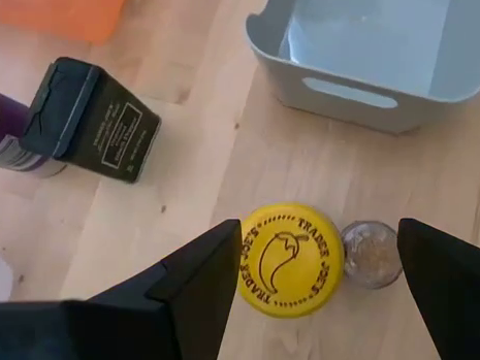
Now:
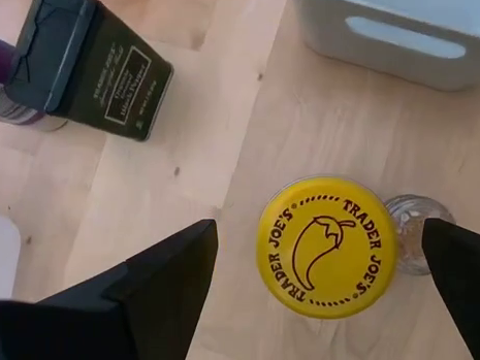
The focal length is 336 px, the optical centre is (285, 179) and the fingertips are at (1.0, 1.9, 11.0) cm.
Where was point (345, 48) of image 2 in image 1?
[306, 101]
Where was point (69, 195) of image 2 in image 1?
[63, 234]
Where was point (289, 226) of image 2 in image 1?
[256, 241]
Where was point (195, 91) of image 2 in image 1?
[180, 138]
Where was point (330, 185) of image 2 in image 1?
[288, 207]
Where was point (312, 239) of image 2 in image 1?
[274, 251]
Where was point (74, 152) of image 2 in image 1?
[69, 195]
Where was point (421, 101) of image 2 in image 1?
[374, 142]
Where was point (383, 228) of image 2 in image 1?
[330, 240]
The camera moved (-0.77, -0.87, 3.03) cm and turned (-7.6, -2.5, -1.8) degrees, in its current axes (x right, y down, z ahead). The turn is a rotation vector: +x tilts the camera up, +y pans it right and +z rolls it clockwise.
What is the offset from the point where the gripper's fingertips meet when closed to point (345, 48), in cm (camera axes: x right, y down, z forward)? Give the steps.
Same point in image 1: (306, 101)
Lens distortion: small
Without the rotation = (306, 101) rotated by (7.6, 2.5, 1.8) degrees = (325, 53)
Shift in x = 325 - 345 = -20 px
Pixels from centre = 325 - 285 = 40 px
Depth = (focal length × move right - pixels from centre × move ahead) / shift = (336 × (-0.77) - 40 × 3.03) / (-20) = (-258.72 - 121.2) / (-20) = -379.92 / (-20) = 19.0 cm
Right of the camera = (x - centre x) × depth / focal length = (345 - 285) × 19.0 / 336 = 3.4 cm
Down from the camera = (y - centre y) × depth / focal length = (48 - 179) × 19.0 / 336 = -7.4 cm
From the fingertips = (right, down, depth) - fingertips = (3.4, -7.4, 19.0) - (1.0, 1.9, 11.0) = (2.4, -9.3, 8.0) cm
Between the fingers? no
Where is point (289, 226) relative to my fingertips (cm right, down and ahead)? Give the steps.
Same point in image 1: (256, 241)
Lens distortion: small
Without the rotation = (256, 241) rotated by (7.6, 2.5, 1.8) degrees = (270, 195)
Shift in y = 195 - 226 = -31 px
Pixels from centre = 195 - 179 = 16 px
Depth = (focal length × move down - pixels from centre × move ahead) / shift = (336 × (-0.87) - 16 × 3.03) / (-31) = (-292.32 - 48.48) / (-31) = -340.8 / (-31) = 11.0 cm
Right of the camera = (x - centre x) × depth / focal length = (289 - 285) × 11.0 / 336 = 0.1 cm
Down from the camera = (y - centre y) × depth / focal length = (226 - 179) × 11.0 / 336 = 1.5 cm
From the fingertips = (right, down, depth) - fingertips = (0.1, 1.5, 11.0) - (1.0, 1.9, 11.0) = (-0.9, -0.4, 0.0) cm
Between the fingers? yes
